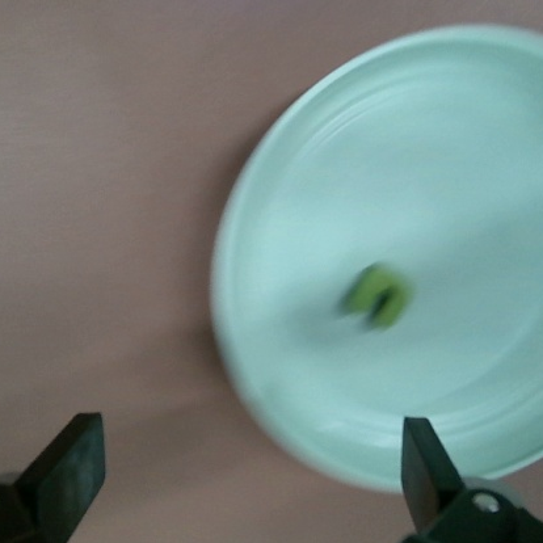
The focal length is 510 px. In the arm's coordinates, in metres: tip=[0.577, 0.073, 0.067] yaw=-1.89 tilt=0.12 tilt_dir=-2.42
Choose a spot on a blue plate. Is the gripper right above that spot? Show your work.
Blue plate: pixel (480, 161)
Spot straight below the gripper: (250, 364)
Offset right in the image ≈ 0.103 m
Offset up in the image ≈ 0.083 m
Image right, in the arm's axes = (cos(yaw), sin(yaw)) = (cos(-1.89), sin(-1.89)) = (-0.314, -0.949)
Image up, in the arm's axes = (-sin(yaw), cos(yaw)) = (0.949, -0.314)
Move = offset right × image right + offset up × image up = 0.103 × (-0.314, -0.949) + 0.083 × (0.949, -0.314) = (0.046, -0.124) m
Target = tip + move = (0.577, 0.073) + (0.046, -0.124) = (0.623, -0.051) m
Length of the move = √(0.046² + (-0.124)²) = 0.132 m
Lined up (within 0.02 m)? 0.132 ≥ 0.02, so no
